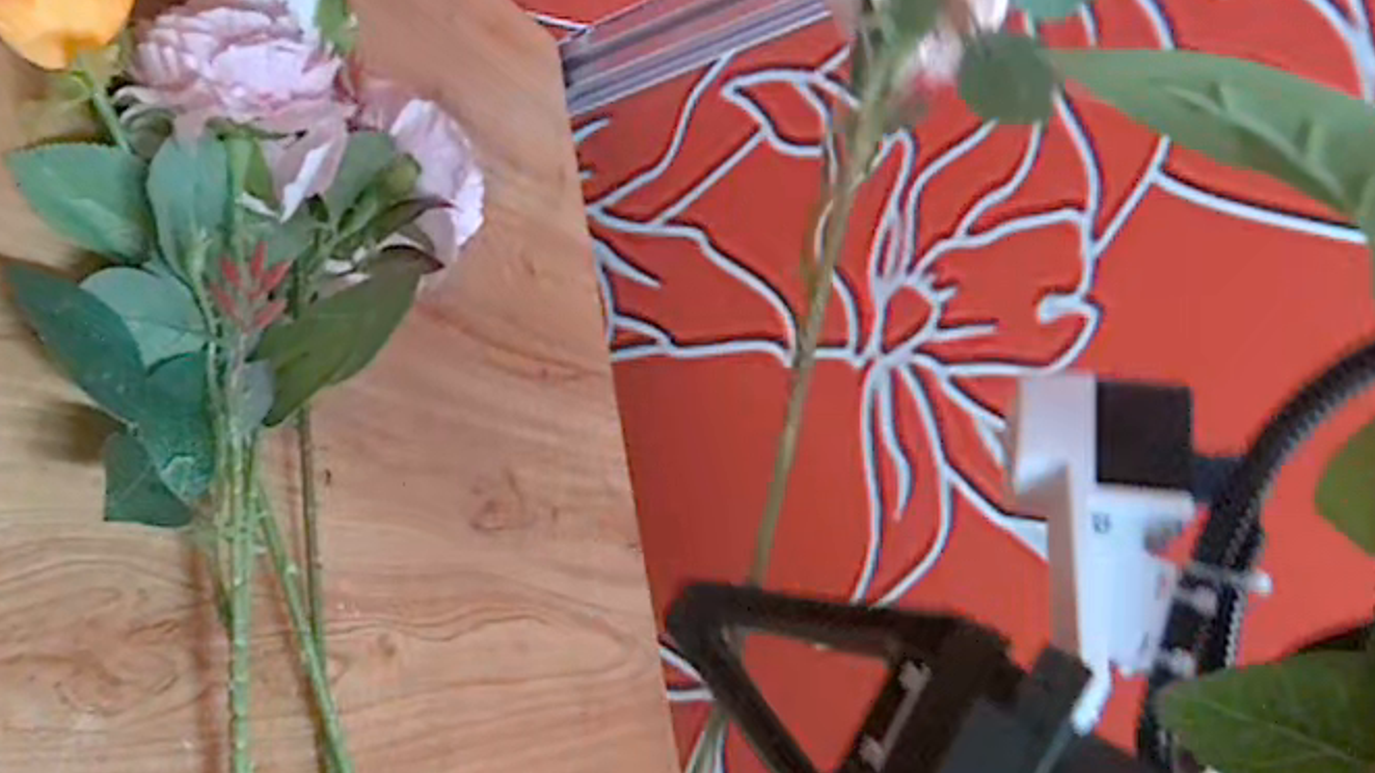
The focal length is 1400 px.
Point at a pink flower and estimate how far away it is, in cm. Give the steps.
Location: (225, 59)
Edge pixels: (134, 54), (340, 76)
Size in pixels = √((340 − 134)² + (76 − 54)²) = 207 px
Actual size ≈ 6.2 cm
Depth = focal length × actual size ÷ size in pixels = 1400 × 6.2 ÷ 207 = 41.9 cm
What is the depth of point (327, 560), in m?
0.50
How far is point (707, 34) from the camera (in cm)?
84.2
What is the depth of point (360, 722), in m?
0.50
